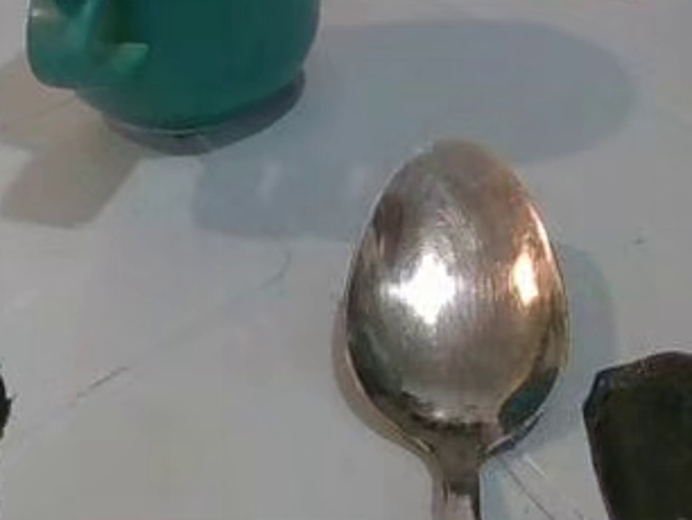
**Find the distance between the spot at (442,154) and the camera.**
0.192 m

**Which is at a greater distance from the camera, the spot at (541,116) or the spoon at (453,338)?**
the spot at (541,116)

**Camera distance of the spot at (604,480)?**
0.102 m

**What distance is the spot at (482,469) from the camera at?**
0.159 m

